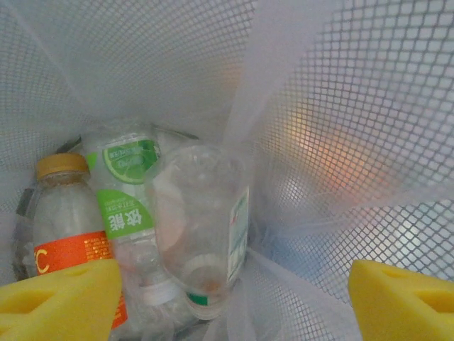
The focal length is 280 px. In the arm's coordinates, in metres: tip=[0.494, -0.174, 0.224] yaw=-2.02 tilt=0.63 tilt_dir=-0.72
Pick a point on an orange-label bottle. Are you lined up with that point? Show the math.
Orange-label bottle: pixel (67, 213)
Where the gripper would land if it went straight down: (201, 240)
Gap right in the picture ≈ -0.106 m
Gap up in the picture ≈ 0.021 m
Picture right, in the arm's axes = (cos(yaw), sin(yaw)) = (cos(-2.02), sin(-2.02)) = (-0.434, -0.901)
Picture up, in the arm's axes = (-sin(yaw), cos(yaw)) = (0.901, -0.434)
Move = gap right × picture right + gap up × picture up = -0.106 × (-0.434, -0.901) + 0.021 × (0.901, -0.434) = (0.065, 0.086) m
Goal = tip + move = (0.494, -0.174) + (0.065, 0.086) = (0.559, -0.088) m
Length of the move = √(0.065² + 0.086²) = 0.108 m
Lined up (within 0.02 m)? 0.108 ≥ 0.02, so no
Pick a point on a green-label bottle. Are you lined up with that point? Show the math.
Green-label bottle: pixel (128, 192)
Where the gripper would land if it went straight down: (201, 240)
Gap right in the picture ≈ -0.061 m
Gap up in the picture ≈ 0.038 m
Picture right, in the arm's axes = (cos(yaw), sin(yaw)) = (cos(-2.02), sin(-2.02)) = (-0.434, -0.901)
Picture up, in the arm's axes = (-sin(yaw), cos(yaw)) = (0.901, -0.434)
Move = gap right × picture right + gap up × picture up = -0.061 × (-0.434, -0.901) + 0.038 × (0.901, -0.434) = (0.061, 0.038) m
Goal = tip + move = (0.494, -0.174) + (0.061, 0.038) = (0.555, -0.136) m
Length of the move = √(0.061² + 0.038²) = 0.072 m
Lined up (within 0.02 m)? 0.072 ≥ 0.02, so no
